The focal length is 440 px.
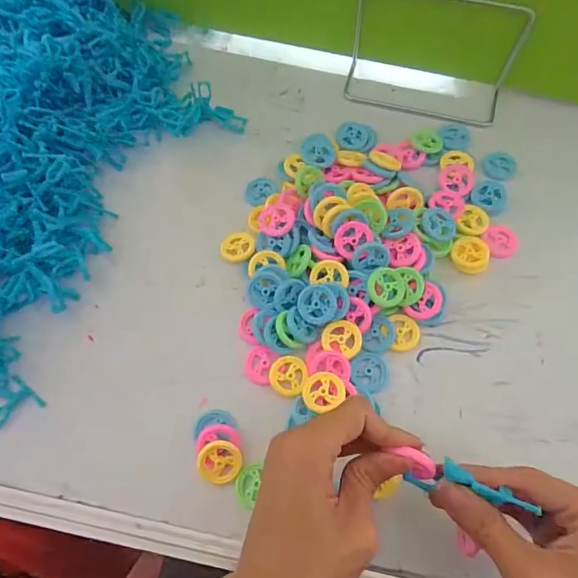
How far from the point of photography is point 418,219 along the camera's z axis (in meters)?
0.361

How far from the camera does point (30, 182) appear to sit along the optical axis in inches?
14.06

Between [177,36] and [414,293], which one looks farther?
[177,36]

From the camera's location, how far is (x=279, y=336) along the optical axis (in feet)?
1.076

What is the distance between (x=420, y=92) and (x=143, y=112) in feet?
0.900

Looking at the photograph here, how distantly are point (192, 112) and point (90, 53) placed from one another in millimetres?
104

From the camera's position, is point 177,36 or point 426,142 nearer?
point 426,142

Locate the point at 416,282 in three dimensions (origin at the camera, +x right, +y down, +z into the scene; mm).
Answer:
(98, -5, 339)

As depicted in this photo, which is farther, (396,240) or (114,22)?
(114,22)

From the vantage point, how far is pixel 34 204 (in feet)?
1.164

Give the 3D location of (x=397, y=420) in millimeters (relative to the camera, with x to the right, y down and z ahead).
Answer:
(78, 94, 317)

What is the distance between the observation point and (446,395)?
33.1 centimetres

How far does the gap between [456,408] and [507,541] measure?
119 mm

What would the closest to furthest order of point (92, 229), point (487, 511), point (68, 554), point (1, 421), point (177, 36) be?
point (487, 511), point (1, 421), point (92, 229), point (177, 36), point (68, 554)

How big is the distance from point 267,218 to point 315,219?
0.137 feet

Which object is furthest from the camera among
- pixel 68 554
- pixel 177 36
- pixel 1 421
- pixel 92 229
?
pixel 68 554

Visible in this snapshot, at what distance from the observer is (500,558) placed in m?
0.211

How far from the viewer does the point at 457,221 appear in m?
0.376

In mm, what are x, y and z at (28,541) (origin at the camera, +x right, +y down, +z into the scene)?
(-311, 301, 528)

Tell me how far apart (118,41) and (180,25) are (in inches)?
3.80

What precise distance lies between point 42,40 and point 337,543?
0.481 m

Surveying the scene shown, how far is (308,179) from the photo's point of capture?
0.383 m

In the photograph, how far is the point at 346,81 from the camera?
0.456m
